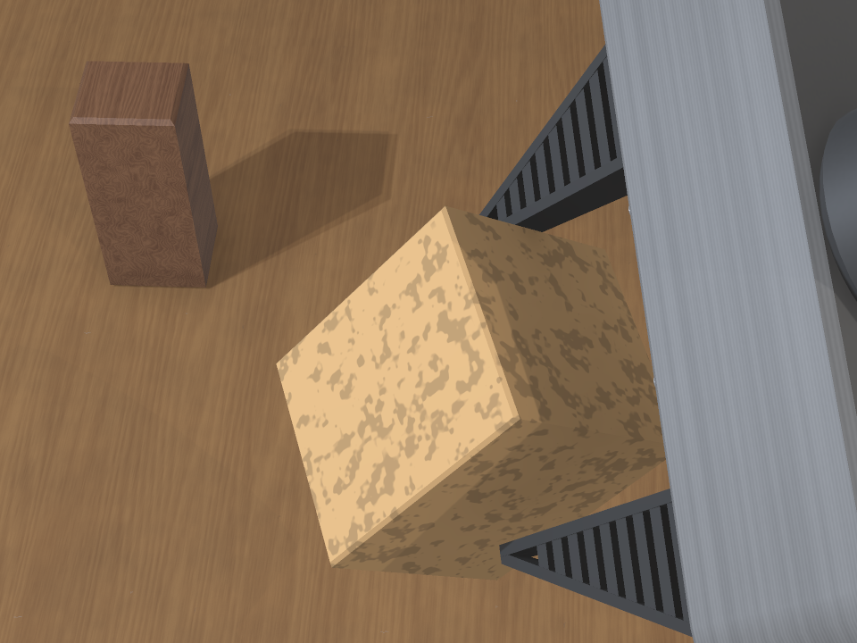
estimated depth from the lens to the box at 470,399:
33.5 cm.
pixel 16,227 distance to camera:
165.5 cm.
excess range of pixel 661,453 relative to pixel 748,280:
6.5 cm.
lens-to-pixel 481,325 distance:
33.6 cm.
